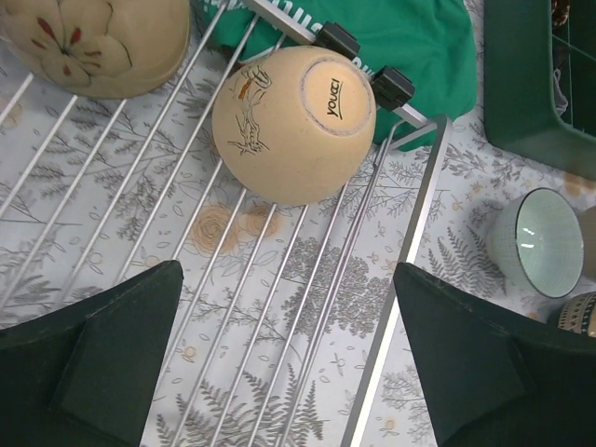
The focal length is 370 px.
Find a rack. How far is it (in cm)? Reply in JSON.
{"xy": [355, 223], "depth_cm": 32.4}
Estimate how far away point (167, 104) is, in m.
0.236
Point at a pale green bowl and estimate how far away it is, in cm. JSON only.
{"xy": [535, 242], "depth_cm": 41.2}
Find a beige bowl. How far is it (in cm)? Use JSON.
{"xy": [294, 114], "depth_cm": 20.5}
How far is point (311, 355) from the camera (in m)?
0.301
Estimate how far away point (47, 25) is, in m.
0.177
